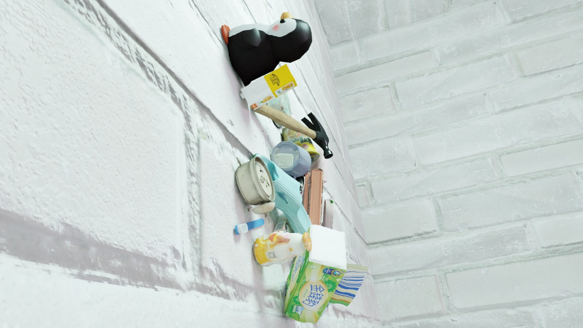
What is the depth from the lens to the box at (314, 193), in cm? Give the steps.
Opposite edges: (315, 168), (312, 223)
Actual span across the view ~ 15.5 cm
Span in pixels = sqrt((315 - 312)**2 + (223 - 168)**2) = 55 px
Focal length ~ 420 px
Depth = focal length * actual span / span in pixels = 420 * 15.5 / 55 = 118.4 cm
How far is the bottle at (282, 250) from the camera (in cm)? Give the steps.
Opposite edges: (253, 252), (311, 242)
Actual span across the view ~ 11.4 cm
Span in pixels = sqrt((311 - 253)**2 + (252 - 242)**2) = 59 px
Depth = focal length * actual span / span in pixels = 420 * 11.4 / 59 = 81.2 cm
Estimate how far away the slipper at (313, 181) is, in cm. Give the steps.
Opposite edges: (320, 149), (315, 223)
Actual span across the view ~ 22.3 cm
Span in pixels = sqrt((320 - 315)**2 + (223 - 149)**2) = 74 px
Depth = focal length * actual span / span in pixels = 420 * 22.3 / 74 = 126.6 cm
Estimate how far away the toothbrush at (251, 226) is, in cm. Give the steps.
Opposite edges: (233, 231), (264, 221)
Actual span across the view ~ 6.1 cm
Span in pixels = sqrt((264 - 233)**2 + (231 - 221)**2) = 33 px
Depth = focal length * actual span / span in pixels = 420 * 6.1 / 33 = 77.6 cm
